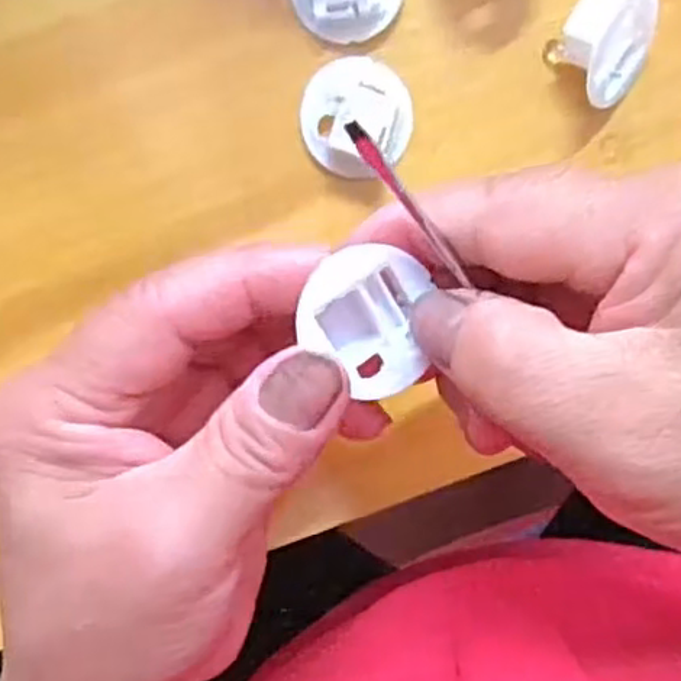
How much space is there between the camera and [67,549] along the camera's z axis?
0.186 meters

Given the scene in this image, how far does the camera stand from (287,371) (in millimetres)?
184

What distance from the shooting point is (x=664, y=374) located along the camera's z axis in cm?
16.1

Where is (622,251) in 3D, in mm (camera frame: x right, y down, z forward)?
(53, -16, 169)

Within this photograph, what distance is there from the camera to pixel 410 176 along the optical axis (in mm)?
283

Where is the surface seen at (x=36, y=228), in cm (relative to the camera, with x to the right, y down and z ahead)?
(-9.7, -3.5, 30.3)

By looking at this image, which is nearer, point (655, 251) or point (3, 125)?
point (655, 251)

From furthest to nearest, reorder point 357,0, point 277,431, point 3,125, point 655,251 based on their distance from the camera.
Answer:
point 3,125
point 357,0
point 277,431
point 655,251

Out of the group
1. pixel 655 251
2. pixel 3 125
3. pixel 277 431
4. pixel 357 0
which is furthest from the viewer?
pixel 3 125

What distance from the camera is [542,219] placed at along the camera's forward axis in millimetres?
178

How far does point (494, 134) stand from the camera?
0.285m

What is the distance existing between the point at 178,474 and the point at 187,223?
12.8cm

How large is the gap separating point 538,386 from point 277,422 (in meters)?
0.054

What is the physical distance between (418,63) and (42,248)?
13.3 cm

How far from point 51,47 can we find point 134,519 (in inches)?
6.78

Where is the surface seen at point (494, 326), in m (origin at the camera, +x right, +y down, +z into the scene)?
(0.030, -0.002, 0.176)

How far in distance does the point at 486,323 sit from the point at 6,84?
19.2cm

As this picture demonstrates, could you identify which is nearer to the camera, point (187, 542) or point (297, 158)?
point (187, 542)

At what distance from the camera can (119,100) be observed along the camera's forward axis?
0.971ft

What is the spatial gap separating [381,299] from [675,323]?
0.067 metres

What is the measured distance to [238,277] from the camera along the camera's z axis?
195 millimetres

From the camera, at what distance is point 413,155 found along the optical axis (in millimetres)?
283

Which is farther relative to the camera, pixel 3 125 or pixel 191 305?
pixel 3 125
